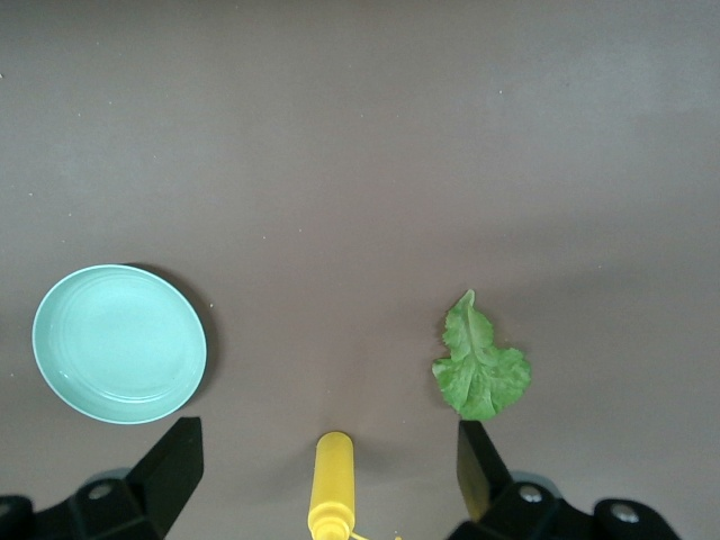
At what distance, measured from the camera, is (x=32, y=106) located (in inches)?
18.62

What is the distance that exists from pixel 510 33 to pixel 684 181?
27.7cm

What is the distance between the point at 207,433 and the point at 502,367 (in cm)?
38.8

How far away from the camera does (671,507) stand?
61.6 centimetres

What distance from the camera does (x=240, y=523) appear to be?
1.945ft

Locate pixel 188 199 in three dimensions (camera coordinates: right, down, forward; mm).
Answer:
(-201, -83, 500)

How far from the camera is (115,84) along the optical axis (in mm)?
472

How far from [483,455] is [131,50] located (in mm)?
532

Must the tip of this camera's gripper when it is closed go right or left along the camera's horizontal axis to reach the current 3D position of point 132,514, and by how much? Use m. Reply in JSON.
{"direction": "left", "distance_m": 0.042}

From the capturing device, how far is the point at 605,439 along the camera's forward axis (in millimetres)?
589

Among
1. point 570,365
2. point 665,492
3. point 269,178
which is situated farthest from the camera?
point 665,492

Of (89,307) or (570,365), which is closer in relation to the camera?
(89,307)

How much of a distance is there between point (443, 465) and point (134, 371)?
1.376ft

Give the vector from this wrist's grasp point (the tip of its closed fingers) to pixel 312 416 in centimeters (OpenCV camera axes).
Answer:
(-5.5, 12.8, 40.0)

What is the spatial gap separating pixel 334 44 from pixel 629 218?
0.40 meters

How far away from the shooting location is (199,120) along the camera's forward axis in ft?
1.58

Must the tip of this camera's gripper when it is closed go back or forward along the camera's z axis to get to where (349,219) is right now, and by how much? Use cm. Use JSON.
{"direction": "forward", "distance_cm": 34.9}

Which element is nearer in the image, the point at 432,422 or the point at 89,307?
the point at 89,307

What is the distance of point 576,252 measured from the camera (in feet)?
1.75

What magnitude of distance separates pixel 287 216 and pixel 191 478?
0.39 metres

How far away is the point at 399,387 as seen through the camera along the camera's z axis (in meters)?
0.56

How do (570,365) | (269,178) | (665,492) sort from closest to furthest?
(269,178) → (570,365) → (665,492)

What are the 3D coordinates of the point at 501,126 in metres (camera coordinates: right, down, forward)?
(0.159, -0.167, 0.498)

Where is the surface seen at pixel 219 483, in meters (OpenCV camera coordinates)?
(-0.191, 0.283, 0.579)

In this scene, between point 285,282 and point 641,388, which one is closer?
point 285,282

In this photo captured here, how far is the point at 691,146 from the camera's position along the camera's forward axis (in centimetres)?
51.2

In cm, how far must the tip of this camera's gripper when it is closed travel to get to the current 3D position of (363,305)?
37.2
